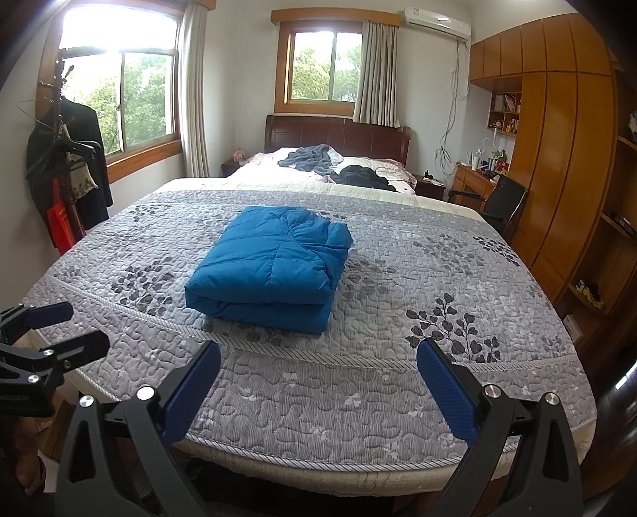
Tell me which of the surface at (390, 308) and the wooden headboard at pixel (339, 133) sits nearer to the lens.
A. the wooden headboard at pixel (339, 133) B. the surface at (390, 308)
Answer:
B
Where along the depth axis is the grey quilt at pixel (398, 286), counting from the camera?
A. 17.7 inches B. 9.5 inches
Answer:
A
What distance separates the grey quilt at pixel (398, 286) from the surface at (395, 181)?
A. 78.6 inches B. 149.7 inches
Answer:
A
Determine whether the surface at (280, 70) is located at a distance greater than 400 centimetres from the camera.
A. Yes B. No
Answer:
B
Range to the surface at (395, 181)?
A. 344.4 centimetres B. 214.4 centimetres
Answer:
B
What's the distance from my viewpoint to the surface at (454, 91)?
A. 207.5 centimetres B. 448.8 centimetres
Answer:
A
